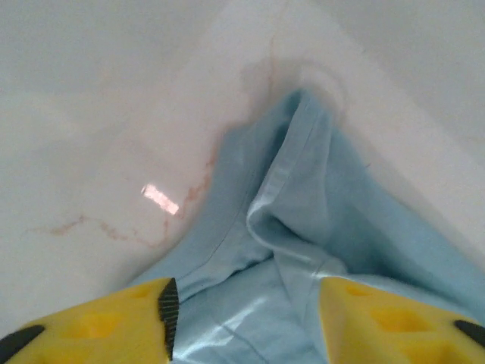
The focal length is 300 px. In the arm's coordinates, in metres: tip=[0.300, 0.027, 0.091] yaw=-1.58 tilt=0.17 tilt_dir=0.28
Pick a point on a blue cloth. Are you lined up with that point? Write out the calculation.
Blue cloth: at (295, 215)
Going straight down, the gripper lands at: (253, 215)
Offset right in the image ≈ 0.022 m
Offset up in the image ≈ -0.001 m
Image right, in the arm's axes = (cos(yaw), sin(yaw)) = (cos(-1.58), sin(-1.58)) = (-0.009, -1.000)
Image up, in the arm's axes = (-sin(yaw), cos(yaw)) = (1.000, -0.009)
Move = offset right × image right + offset up × image up = 0.022 × (-0.009, -1.000) + (-0.001) × (1.000, -0.009) = (-0.001, -0.022) m
Goal = tip + move = (0.300, 0.027) + (-0.001, -0.022) = (0.299, 0.005) m
Length of the move = √((-0.001)² + (-0.022)²) = 0.022 m
Lined up (within 0.02 m)? 0.022 ≥ 0.02, so no
